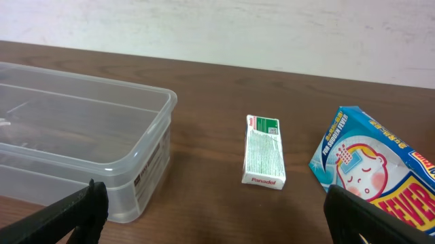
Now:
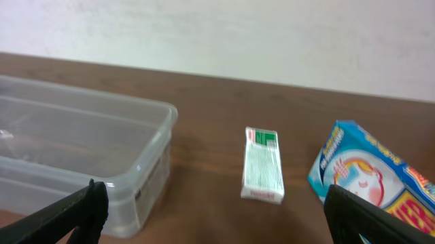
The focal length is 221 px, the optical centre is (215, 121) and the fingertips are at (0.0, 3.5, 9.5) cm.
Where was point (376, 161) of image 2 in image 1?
[380, 146]
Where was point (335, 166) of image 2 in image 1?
[338, 152]
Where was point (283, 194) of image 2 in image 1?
[285, 180]
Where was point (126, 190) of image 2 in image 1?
[125, 176]
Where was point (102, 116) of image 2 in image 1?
[100, 102]
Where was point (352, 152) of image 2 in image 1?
[355, 138]
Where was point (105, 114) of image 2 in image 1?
[103, 100]
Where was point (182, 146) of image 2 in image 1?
[182, 133]
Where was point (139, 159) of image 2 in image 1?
[138, 145]
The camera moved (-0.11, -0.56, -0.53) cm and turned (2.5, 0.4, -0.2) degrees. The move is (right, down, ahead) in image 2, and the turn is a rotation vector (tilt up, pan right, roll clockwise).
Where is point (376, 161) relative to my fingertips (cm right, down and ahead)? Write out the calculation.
Same point in image 1: (380, 146)
Lens distortion: small
Corrected for the turn = (380, 146) rotated by (-2.5, -0.4, 0.2) degrees = (378, 156)
Shift in y = 156 − 161 = -5 px, too small to triangulate
Estimated depth ≈ 21.3 cm
Right of the camera ≈ 15.7 cm
Down from the camera ≈ 3.9 cm
From the fingertips = (right, down, depth) − fingertips = (15.7, 3.9, 21.3) − (0.0, 3.5, 9.5) = (15.7, 0.4, 11.8) cm
Would the fingertips close on that exact spot? no
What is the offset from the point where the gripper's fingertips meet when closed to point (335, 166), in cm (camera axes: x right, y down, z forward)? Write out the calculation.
Same point in image 1: (338, 152)
Lens distortion: small
Corrected for the turn = (338, 152) rotated by (-2.5, -0.4, 0.2) degrees = (337, 162)
Shift in y = 162 − 166 = -4 px, too small to triangulate
Estimated depth ≈ 25.9 cm
Right of the camera ≈ 14.2 cm
Down from the camera ≈ 5.4 cm
From the fingertips = (right, down, depth) − fingertips = (14.2, 5.4, 25.9) − (0.0, 3.5, 9.5) = (14.2, 1.9, 16.4) cm
Would the fingertips close on that exact spot? no
